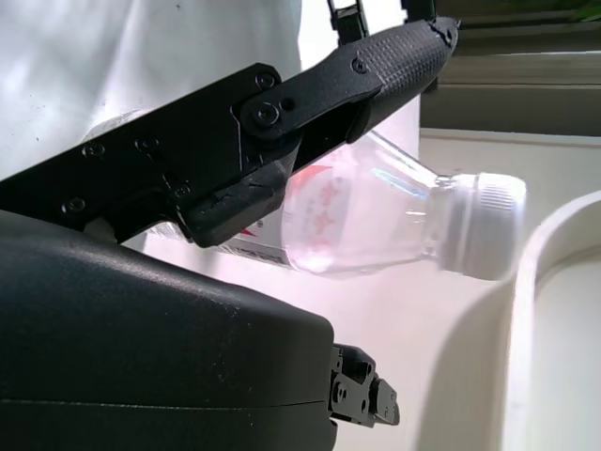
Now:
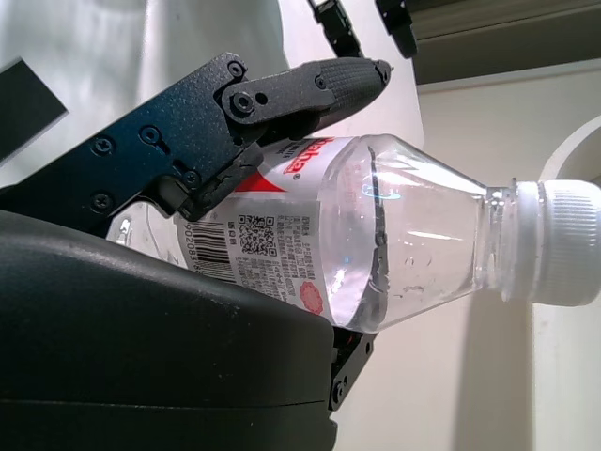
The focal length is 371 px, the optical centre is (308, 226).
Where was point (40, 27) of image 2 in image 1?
out of view
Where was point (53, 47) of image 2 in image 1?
out of view
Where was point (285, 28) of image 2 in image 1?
[307, 41]
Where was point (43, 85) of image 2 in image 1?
out of view
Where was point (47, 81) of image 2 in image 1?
out of view
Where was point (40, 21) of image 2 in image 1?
out of view
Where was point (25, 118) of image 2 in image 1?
out of view
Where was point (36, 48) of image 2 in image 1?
out of view
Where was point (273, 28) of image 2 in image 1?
[295, 38]
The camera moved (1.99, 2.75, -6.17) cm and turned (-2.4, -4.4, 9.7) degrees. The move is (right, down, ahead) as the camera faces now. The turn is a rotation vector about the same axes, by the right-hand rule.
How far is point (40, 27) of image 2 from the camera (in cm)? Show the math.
Same point in image 1: out of view, so can't triangulate
Depth by eye ~ 18.6 cm
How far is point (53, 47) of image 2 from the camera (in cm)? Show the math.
Same point in image 1: out of view, so can't triangulate
Depth by eye ~ 19.0 cm
